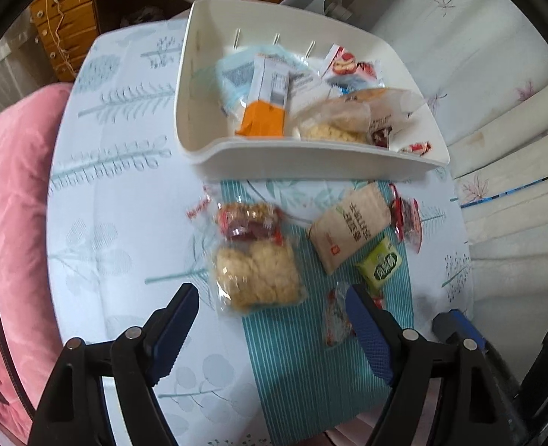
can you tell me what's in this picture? several small wrapped packets lie on a patterned cloth in front of a bin holding more packets, with black gripper fingers reaching in from the bottom.
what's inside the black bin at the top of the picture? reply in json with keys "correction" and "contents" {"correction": "the bin is white, not black", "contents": "several small packets and wrappers"}
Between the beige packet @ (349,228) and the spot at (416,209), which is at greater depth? The spot at (416,209).
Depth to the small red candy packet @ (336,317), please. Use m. Around 0.226 m.
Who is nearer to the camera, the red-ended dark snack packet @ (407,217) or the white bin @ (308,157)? The white bin.
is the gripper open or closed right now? it's open.
